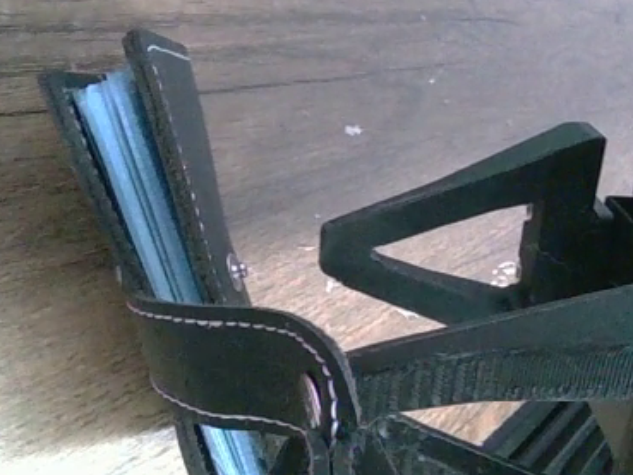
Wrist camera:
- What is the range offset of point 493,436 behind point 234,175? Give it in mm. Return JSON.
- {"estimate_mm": 113}
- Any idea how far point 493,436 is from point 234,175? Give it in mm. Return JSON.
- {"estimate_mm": 197}
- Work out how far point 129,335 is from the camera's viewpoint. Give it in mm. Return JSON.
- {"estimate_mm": 185}
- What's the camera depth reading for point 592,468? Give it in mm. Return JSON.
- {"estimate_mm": 380}
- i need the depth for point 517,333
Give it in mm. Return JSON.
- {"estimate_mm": 108}
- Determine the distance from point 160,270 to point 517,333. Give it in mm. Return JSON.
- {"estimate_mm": 66}
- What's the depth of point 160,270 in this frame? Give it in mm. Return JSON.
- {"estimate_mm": 128}
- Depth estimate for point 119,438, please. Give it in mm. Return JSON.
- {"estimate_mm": 181}
